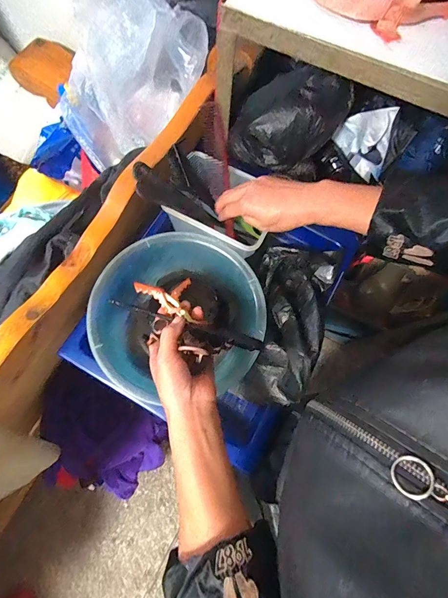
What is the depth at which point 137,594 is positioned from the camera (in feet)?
3.484

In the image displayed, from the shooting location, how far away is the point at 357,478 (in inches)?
8.07

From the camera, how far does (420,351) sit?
0.239 m

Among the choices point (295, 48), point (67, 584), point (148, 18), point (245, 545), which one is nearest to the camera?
point (245, 545)

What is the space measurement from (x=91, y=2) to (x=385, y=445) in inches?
27.05

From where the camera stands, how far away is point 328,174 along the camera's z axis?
23.34 inches

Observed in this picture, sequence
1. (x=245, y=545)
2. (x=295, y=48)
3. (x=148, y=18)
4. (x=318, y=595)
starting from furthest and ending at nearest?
(x=148, y=18) > (x=295, y=48) > (x=245, y=545) > (x=318, y=595)

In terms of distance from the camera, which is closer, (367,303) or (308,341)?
(308,341)

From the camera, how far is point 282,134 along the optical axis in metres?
0.483

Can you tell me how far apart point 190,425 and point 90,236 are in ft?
0.938

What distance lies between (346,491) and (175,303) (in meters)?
0.253

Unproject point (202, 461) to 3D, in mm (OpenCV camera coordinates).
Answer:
(-20, 152, 303)

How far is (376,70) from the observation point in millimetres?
356

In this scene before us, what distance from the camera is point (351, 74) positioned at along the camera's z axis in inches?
14.55

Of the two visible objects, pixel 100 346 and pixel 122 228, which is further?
pixel 122 228

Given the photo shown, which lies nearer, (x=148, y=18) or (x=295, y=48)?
(x=295, y=48)

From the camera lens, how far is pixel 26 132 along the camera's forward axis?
3.678 ft

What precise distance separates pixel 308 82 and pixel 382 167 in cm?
19.9

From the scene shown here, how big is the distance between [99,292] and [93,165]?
1.283ft

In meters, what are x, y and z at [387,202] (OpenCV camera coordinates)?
(0.169, -0.100, 0.330)

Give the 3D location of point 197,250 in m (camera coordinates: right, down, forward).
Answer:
(-0.040, -0.075, 0.483)

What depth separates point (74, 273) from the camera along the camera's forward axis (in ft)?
1.371

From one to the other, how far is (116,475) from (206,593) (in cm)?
73.0
